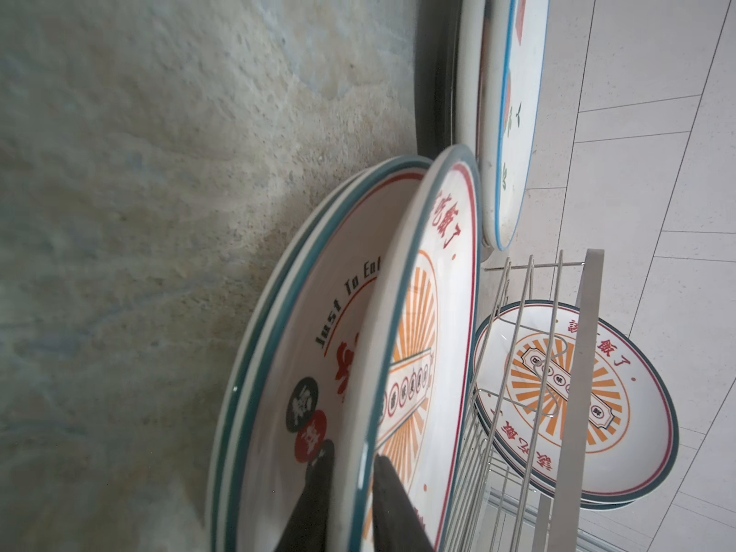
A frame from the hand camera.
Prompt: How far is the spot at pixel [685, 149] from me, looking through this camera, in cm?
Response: 43.2

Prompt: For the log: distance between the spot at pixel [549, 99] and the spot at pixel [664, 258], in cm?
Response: 28.0

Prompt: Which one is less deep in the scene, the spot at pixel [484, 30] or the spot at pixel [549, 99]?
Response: spot at pixel [484, 30]

